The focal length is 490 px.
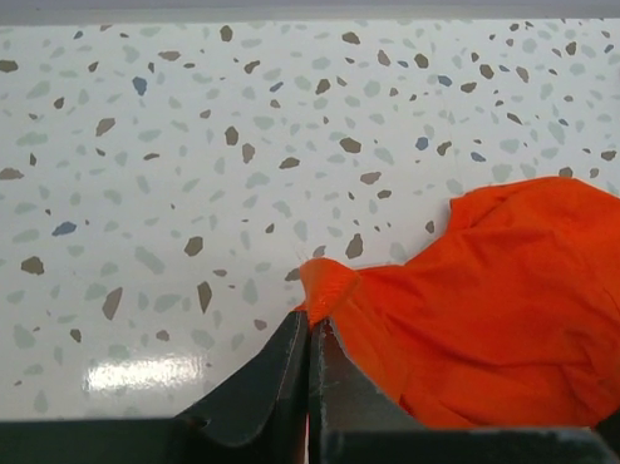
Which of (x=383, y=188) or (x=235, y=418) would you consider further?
(x=383, y=188)

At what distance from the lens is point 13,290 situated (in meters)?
0.41

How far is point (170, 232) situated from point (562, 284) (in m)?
0.34

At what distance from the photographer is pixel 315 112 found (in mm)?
481

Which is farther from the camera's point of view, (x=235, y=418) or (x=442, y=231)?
(x=442, y=231)

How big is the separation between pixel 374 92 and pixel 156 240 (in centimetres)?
25.5

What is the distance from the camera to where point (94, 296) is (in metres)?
0.41

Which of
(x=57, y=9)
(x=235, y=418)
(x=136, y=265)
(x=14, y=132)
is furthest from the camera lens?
(x=57, y=9)

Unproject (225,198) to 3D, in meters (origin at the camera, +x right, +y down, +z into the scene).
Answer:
(-0.075, -0.030, 0.445)

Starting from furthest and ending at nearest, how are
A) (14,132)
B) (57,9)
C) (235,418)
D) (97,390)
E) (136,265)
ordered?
(57,9)
(14,132)
(136,265)
(97,390)
(235,418)

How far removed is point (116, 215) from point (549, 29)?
49.8cm

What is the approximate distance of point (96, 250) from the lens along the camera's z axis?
422 mm

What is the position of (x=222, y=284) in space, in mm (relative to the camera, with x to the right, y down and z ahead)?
(-73, 44, 418)

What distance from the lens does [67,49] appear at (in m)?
0.49

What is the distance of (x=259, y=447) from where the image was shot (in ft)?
0.17

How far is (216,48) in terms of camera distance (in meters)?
0.50

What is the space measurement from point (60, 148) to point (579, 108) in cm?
51.5

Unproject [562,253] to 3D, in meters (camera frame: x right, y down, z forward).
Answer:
(0.220, 0.019, 0.412)

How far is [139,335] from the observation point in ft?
1.31

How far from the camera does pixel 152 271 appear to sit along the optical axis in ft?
1.37

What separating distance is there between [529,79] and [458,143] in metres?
0.12

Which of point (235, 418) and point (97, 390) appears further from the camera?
point (97, 390)

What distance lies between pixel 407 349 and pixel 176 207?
0.766 ft
